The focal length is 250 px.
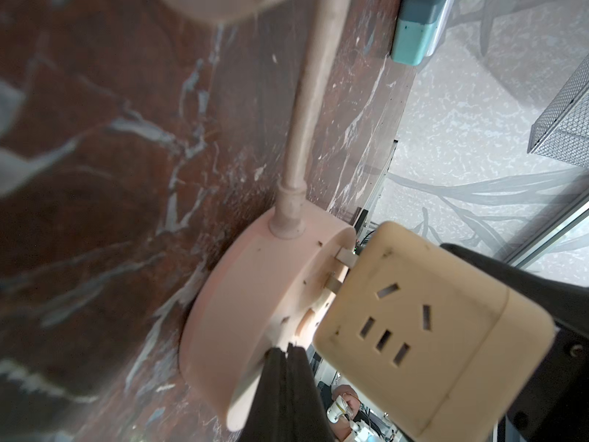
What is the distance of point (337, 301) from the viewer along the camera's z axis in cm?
9.3

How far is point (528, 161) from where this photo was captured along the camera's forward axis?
505 millimetres

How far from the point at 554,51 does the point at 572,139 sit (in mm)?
145

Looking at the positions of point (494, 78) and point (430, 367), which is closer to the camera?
point (430, 367)

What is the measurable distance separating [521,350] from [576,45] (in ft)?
1.79

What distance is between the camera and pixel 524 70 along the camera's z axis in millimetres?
425

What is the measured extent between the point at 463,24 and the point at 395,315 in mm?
545

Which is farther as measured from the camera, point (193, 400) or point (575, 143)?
point (575, 143)

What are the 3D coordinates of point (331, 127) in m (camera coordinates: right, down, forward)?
(0.022, -0.054, 0.153)

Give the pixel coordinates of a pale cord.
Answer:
(309, 96)

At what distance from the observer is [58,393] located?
0.180 ft

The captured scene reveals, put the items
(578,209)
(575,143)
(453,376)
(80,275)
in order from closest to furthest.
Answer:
(80,275)
(453,376)
(575,143)
(578,209)

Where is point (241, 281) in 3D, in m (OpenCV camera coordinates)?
(-0.019, 0.020, 0.086)

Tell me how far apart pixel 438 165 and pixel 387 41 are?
488mm

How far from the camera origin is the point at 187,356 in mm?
89

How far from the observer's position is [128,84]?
4.5cm

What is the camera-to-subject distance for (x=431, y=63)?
48.2 cm

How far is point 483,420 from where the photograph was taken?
2.93 inches
